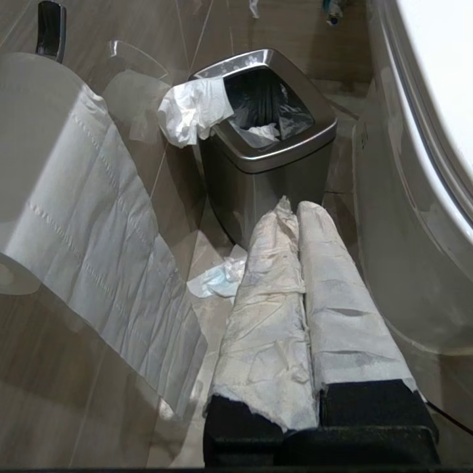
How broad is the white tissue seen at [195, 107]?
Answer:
roughly 4 inches
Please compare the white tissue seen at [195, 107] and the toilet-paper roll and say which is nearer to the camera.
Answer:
the toilet-paper roll
